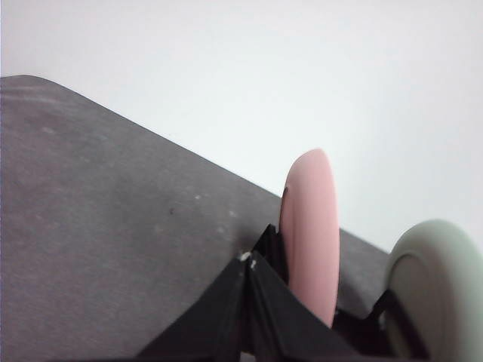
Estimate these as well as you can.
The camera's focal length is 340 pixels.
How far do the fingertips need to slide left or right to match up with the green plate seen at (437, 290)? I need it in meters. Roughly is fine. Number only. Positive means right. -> +0.18
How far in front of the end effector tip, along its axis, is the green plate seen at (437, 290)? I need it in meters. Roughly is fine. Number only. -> 0.16
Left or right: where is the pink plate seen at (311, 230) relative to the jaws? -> right
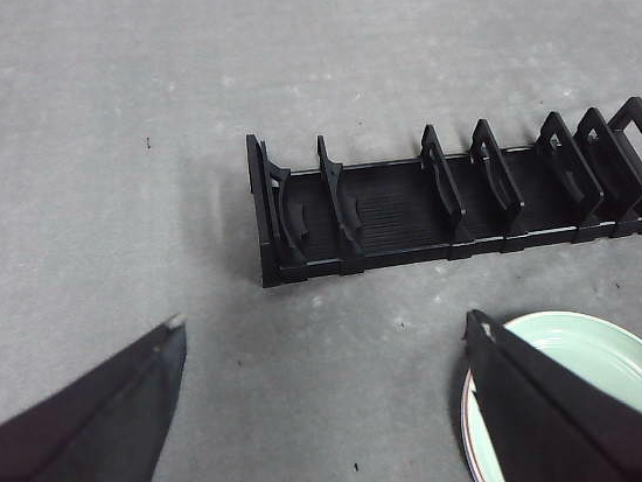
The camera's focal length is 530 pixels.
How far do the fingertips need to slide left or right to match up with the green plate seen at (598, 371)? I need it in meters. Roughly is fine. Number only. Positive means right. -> +0.23
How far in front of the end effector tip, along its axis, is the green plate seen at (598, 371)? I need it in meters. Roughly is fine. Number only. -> 0.28
